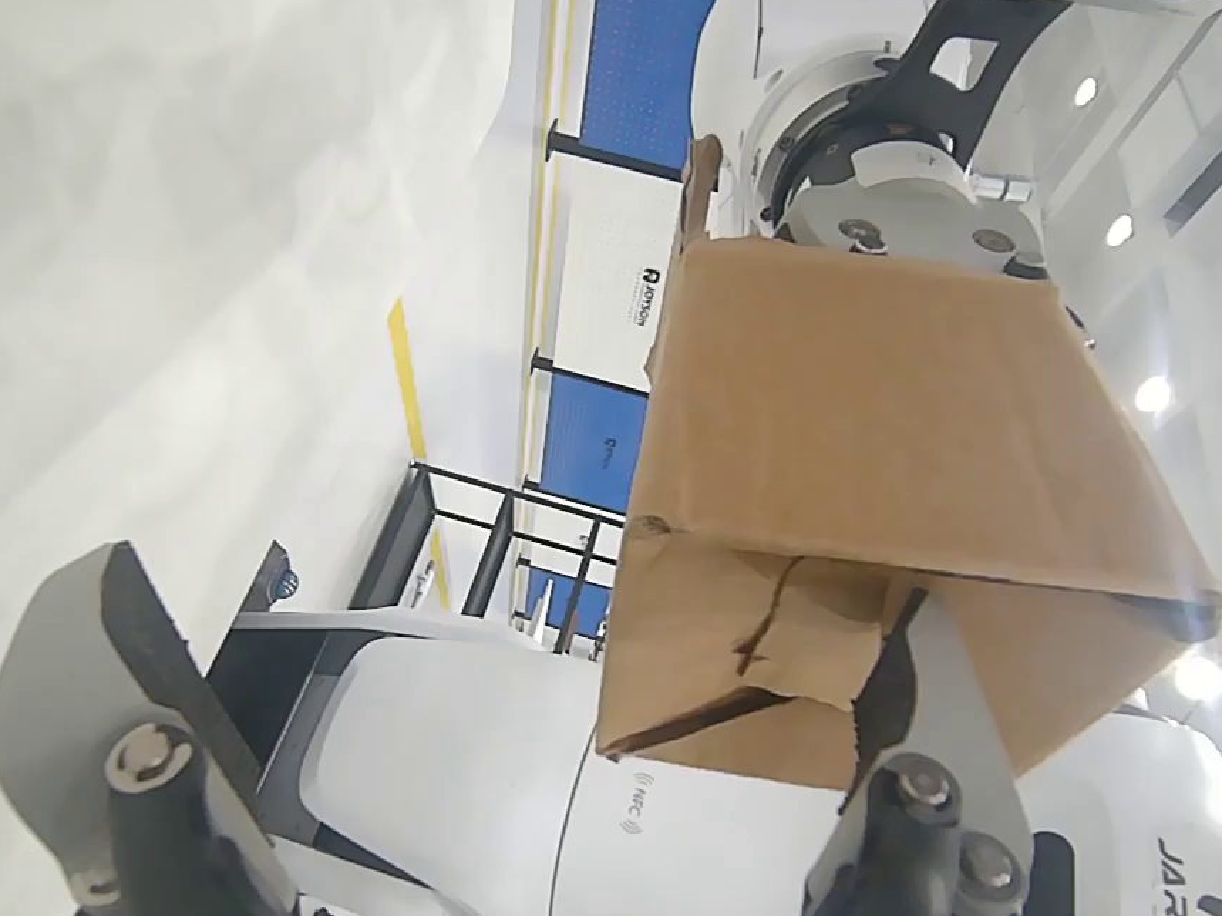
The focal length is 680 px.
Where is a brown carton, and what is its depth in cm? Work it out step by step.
Pixel: (855, 431)
Edges: (642, 443), (1187, 531)
Size in pixels = √((1187 − 642)² + (531 − 443)²) = 552 px
Real size ≈ 8.1 cm
Depth = focal length × real size ÷ size in pixels = 680 × 8.1 ÷ 552 = 10.0 cm
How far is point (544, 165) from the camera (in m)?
3.170
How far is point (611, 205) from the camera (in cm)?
340.0
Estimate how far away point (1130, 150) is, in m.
4.431
